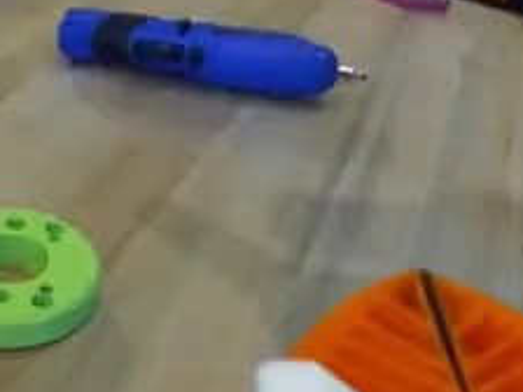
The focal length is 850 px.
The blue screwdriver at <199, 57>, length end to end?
0.238 m
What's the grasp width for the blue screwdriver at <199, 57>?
0.045 m
